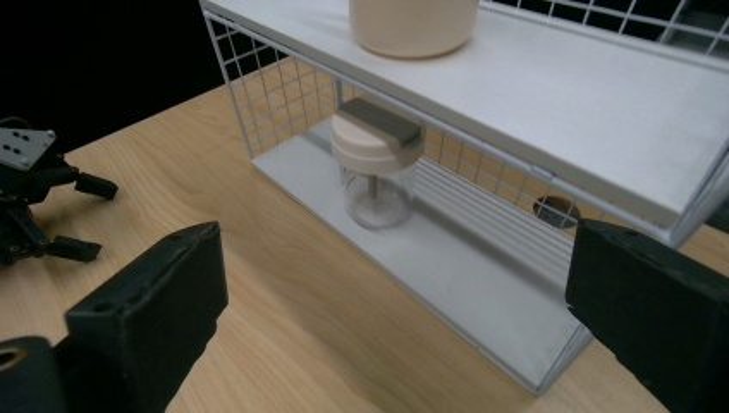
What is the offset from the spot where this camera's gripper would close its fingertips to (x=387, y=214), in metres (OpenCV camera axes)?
(0.015, -0.002, 0.250)

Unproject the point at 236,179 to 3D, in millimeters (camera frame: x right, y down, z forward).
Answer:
(-159, -35, 470)

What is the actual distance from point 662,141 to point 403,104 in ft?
0.423

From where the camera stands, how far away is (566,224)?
387 mm

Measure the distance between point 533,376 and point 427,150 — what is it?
286 mm

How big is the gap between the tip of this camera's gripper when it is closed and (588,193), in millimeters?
110

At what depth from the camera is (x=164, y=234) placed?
0.412 metres

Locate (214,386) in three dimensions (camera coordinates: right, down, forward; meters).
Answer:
(-0.120, 0.144, 0.298)

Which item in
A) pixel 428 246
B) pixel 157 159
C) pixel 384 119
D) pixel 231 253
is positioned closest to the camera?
pixel 384 119

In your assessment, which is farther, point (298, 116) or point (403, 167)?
point (298, 116)

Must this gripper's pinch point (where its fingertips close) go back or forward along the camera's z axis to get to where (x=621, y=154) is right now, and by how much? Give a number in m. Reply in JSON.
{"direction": "forward", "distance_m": 0.054}

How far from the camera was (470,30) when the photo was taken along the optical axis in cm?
23.6

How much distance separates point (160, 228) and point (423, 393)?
328mm

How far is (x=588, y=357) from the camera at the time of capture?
30.3 cm

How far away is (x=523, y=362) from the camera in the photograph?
0.285 meters

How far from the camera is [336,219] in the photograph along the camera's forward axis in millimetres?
394

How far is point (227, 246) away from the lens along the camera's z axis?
39.6 cm

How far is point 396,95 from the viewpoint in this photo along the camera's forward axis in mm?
219

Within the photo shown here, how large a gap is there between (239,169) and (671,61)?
1.427 feet

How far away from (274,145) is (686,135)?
0.440 meters

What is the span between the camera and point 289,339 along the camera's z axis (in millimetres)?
322

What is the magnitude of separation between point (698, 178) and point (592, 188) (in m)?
0.041

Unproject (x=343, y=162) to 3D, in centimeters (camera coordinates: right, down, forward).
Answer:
(-1.7, -3.8, 31.7)

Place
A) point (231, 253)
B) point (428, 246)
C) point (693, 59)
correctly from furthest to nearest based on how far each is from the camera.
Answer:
point (231, 253) > point (428, 246) > point (693, 59)

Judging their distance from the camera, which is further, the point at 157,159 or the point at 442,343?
the point at 157,159

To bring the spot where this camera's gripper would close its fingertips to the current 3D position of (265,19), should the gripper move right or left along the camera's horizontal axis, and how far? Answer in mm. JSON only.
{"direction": "left", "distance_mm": 86}

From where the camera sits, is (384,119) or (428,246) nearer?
(384,119)
